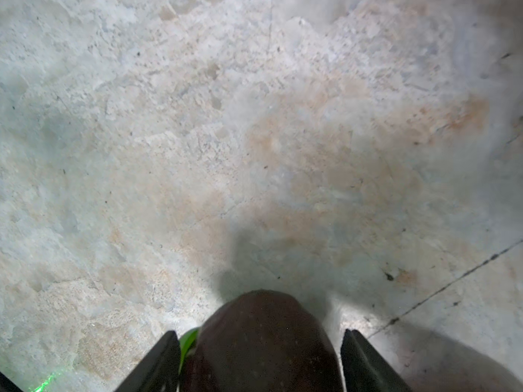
What's the distance between the gripper's fingertips and the dark fruit at column 262, row 361? Distance is 19 millimeters.
